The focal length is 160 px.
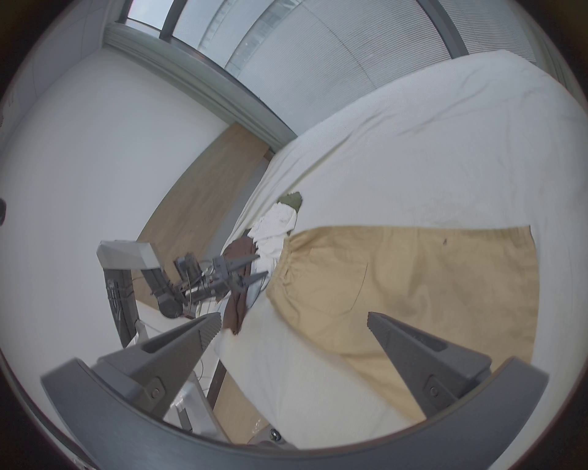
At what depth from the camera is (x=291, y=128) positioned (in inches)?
47.96

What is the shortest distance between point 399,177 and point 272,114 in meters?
1.190

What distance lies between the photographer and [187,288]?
1.081ft

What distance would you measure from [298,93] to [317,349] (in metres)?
1.452

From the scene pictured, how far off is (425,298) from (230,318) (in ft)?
1.603

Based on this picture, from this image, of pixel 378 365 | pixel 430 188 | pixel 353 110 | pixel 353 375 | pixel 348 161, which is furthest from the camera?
pixel 353 110

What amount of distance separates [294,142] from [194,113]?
891 millimetres

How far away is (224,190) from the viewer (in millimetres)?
1037

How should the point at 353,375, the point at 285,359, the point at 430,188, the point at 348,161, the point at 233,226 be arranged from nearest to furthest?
the point at 353,375 → the point at 430,188 → the point at 285,359 → the point at 348,161 → the point at 233,226

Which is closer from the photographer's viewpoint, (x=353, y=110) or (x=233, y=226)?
(x=353, y=110)

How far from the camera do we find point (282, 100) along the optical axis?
3.364ft

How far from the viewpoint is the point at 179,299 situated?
1.041 ft

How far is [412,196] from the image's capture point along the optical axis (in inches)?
10.18

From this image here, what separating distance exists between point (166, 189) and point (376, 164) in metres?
1.151

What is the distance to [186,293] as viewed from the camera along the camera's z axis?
328 millimetres

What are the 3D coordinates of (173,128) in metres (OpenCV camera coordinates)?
(-0.902, -0.807, 0.870)

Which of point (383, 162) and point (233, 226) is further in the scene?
point (233, 226)

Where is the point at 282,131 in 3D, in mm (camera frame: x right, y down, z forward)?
(-95, -863, 1171)

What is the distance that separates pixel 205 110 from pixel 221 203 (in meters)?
0.914

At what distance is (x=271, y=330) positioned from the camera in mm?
348

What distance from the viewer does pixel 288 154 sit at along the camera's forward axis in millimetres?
1031

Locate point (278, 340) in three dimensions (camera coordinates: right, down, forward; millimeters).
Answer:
(-35, 234, 318)

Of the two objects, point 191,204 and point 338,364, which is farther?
point 191,204
